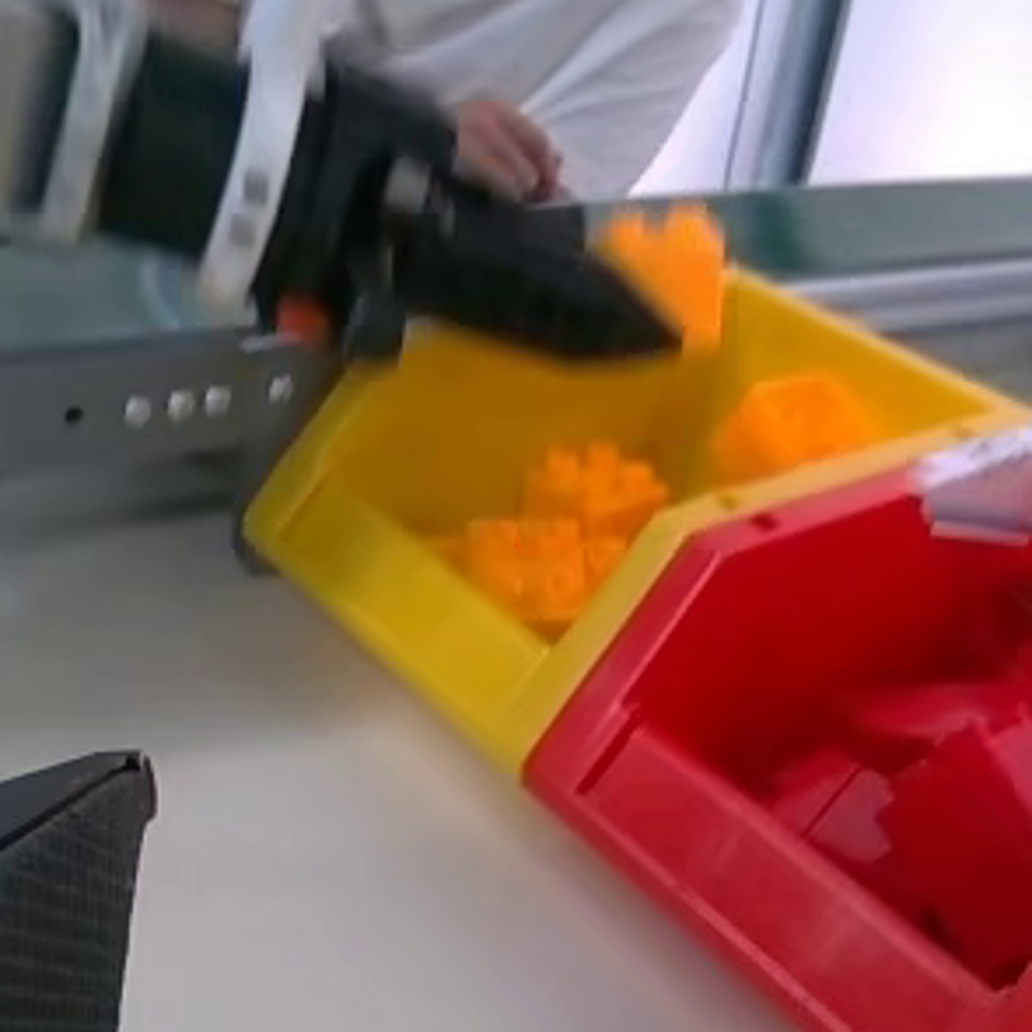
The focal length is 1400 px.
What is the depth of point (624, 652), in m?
0.282
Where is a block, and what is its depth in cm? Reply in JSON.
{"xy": [662, 260], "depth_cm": 38.4}
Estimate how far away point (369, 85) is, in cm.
31.8
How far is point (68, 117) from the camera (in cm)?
29.4
